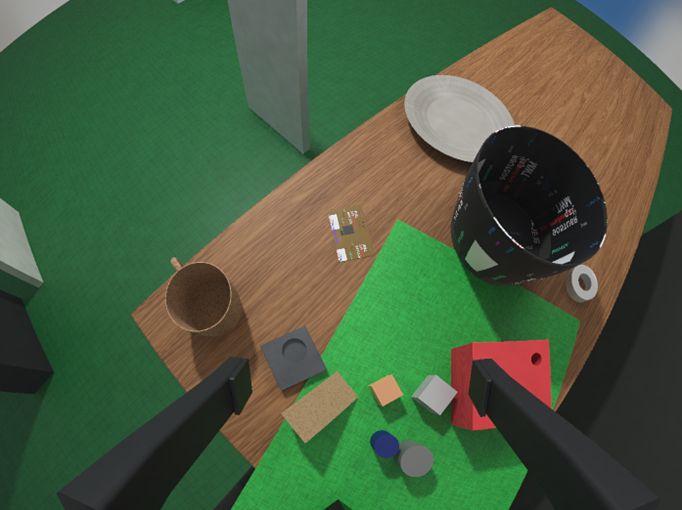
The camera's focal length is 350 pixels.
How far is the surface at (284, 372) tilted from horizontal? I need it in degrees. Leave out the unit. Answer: 0
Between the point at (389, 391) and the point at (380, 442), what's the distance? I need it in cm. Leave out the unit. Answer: 7
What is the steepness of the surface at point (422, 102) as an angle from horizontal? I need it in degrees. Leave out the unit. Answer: 22
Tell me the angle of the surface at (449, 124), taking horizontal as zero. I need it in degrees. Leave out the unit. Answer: 0
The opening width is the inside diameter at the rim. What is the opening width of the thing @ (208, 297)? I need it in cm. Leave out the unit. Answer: 9
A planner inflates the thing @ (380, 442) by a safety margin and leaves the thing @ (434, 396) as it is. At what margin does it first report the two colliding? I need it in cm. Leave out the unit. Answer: 6
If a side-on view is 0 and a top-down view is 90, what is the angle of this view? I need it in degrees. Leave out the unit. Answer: 70
